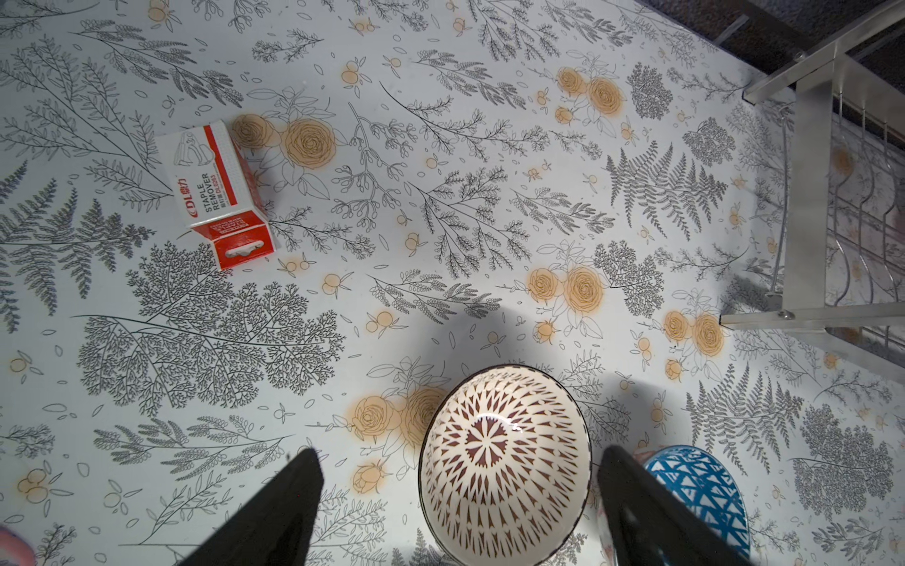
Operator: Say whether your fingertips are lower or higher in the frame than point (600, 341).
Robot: Lower
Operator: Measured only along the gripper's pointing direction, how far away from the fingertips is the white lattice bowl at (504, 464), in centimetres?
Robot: About 9 cm
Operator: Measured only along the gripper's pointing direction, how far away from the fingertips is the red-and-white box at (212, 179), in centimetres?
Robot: About 15 cm
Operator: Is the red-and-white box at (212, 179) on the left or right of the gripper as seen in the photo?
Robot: Left
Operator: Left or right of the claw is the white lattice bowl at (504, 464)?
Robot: Right
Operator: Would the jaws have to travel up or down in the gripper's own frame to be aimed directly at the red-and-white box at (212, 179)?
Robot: Up
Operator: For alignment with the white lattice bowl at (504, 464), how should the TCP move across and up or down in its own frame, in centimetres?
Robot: 4 cm right and 14 cm down
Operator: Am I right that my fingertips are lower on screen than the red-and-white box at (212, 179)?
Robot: Yes
